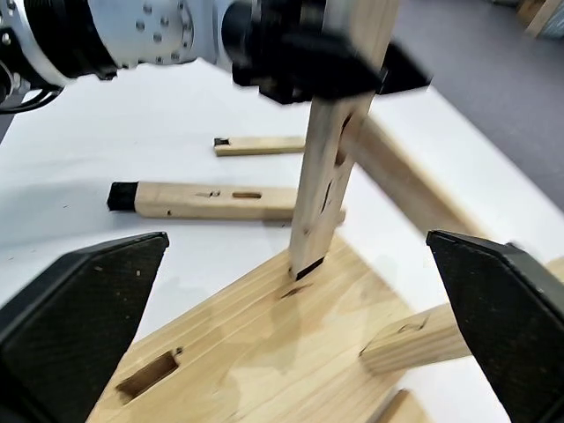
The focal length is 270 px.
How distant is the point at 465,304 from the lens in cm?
7.8

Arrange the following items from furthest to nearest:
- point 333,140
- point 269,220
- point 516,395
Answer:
1. point 269,220
2. point 333,140
3. point 516,395

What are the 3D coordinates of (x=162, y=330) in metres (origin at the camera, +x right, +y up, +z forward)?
(-0.097, -0.080, 0.201)

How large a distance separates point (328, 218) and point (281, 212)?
9.1 centimetres

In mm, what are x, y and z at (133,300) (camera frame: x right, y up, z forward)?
(-47, -23, 80)

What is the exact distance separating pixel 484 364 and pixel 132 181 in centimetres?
34.4

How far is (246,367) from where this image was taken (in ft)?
0.635

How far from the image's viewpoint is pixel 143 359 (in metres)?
0.189

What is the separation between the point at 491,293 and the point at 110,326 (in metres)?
0.100

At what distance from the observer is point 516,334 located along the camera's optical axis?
0.202 ft

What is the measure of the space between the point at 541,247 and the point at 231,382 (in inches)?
16.12

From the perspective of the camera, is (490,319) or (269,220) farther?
(269,220)

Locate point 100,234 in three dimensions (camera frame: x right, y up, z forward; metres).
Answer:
(-0.187, -0.010, 0.262)

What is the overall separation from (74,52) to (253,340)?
0.243 meters

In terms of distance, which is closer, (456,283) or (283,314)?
(456,283)

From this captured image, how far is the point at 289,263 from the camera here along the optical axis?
0.804ft

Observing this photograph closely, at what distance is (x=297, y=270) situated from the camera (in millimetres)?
231

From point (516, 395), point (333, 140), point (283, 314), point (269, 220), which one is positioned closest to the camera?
point (516, 395)

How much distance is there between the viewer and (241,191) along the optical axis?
295 millimetres

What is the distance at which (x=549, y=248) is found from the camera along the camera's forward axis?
34.8cm

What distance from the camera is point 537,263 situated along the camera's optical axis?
6.4cm

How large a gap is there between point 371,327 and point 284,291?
7.8 cm
